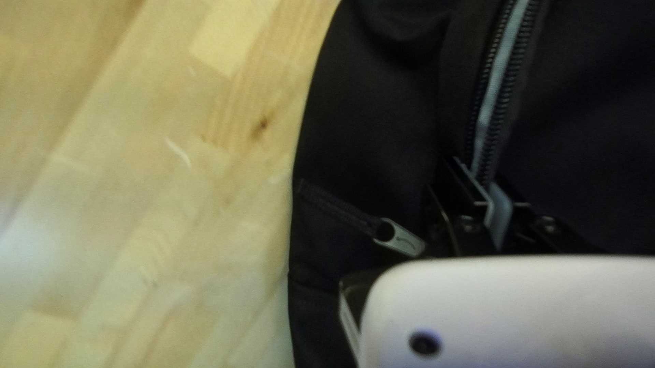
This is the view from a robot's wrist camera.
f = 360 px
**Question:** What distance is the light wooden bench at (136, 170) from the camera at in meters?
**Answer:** About 0.210 m

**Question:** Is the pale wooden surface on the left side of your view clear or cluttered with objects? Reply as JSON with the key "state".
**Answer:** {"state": "clear"}

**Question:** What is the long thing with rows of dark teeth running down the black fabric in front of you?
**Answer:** It is a zipper.

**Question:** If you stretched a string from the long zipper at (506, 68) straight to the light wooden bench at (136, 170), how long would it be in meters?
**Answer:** About 0.196 m

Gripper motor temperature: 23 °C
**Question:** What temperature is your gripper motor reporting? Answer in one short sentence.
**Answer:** My gripper motor is reporting 23 °C.

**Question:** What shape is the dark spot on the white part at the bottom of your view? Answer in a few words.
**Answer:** Round, like a circle

